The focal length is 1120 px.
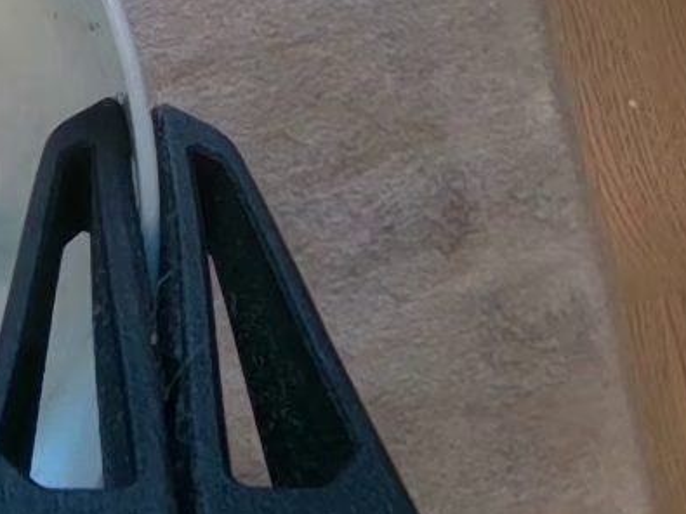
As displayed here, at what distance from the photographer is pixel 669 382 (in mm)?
854

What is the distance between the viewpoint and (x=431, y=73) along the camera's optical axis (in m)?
0.787

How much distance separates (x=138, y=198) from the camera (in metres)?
0.110

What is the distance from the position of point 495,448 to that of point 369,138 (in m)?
0.232

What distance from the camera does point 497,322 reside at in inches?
32.12

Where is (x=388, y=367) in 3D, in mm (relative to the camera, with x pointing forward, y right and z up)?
(799, 25, -75)

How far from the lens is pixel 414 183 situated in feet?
2.597

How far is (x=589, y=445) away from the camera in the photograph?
84.2 cm

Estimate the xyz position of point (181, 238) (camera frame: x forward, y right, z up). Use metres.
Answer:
(0.107, -0.016, 0.002)

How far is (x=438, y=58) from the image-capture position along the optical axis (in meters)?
0.787

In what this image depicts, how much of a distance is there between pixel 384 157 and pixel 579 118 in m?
0.136

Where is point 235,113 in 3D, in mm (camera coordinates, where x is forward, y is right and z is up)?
(739, -72, 94)

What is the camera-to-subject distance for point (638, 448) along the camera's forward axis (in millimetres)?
851

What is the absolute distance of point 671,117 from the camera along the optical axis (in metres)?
0.834
